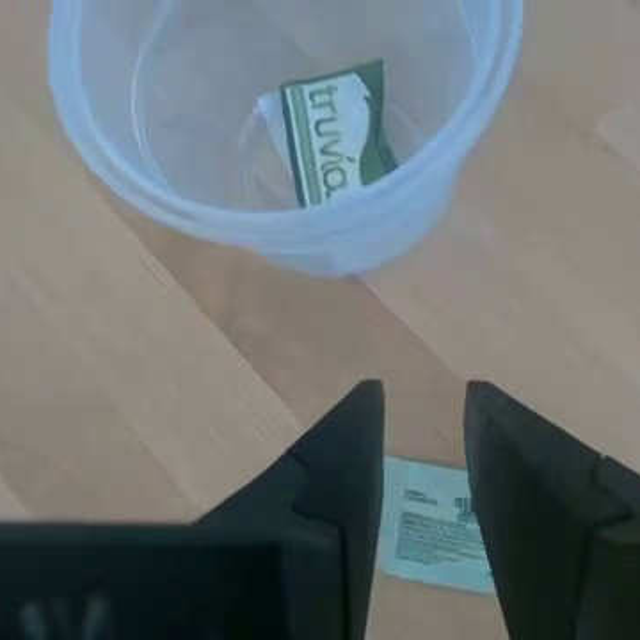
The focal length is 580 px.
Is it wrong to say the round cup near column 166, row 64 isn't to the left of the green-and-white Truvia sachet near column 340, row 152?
yes
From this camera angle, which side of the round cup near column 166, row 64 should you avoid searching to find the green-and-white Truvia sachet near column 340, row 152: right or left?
left
